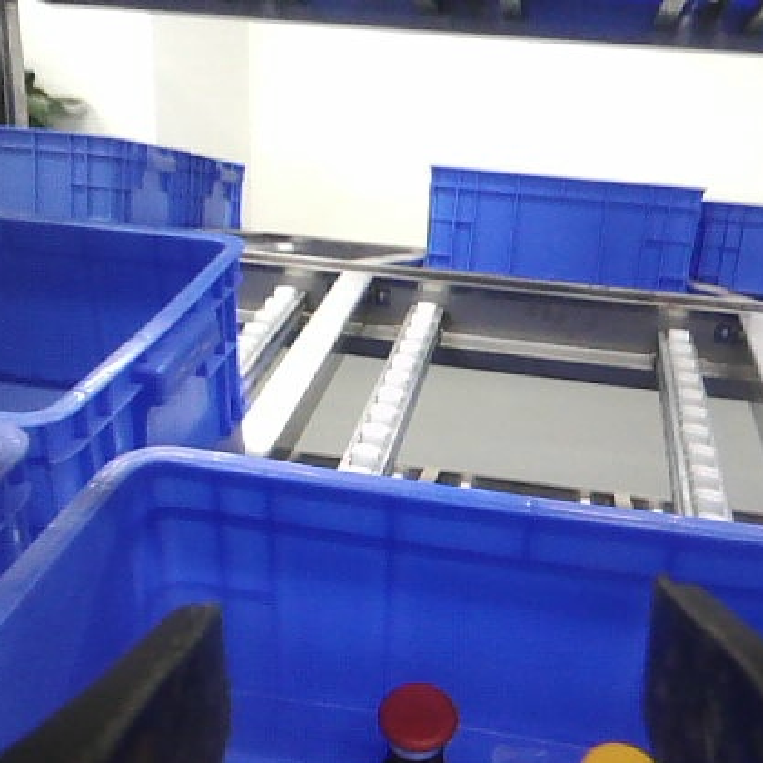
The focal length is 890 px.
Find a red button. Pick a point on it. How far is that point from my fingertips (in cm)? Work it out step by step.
Where the fingertips would meet: pixel (435, 658), depth: about 11.7 cm
Red button: pixel (416, 713), depth: about 42.9 cm
Forward = object depth - fingertip depth = 42.9 - 11.7 = 31.2 cm
Right of the fingertips: about -0.7 cm
Down from the fingertips: about 11.0 cm
Total distance = sqrt(forward^2 + right^2 + down^2) = sqrt(31.2^2 + (-0.7)^2 + 11.0^2) = 33.1 cm
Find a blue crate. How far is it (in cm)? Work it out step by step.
Position in the image: (498, 222)
Edge pixels: (430, 218), (692, 240)
Size in pixels = sqrt((692 - 430)^2 + (240 - 218)^2) = 263 px
Real size: about 39.8 cm
Distance from the camera = focal length * real size / size in pixels = 890 * 39.8 / 263 = 134.7 cm
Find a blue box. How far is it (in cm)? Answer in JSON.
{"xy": [86, 335], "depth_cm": 79.3}
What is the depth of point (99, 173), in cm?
143.3
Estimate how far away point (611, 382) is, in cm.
107.4
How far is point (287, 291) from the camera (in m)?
1.073
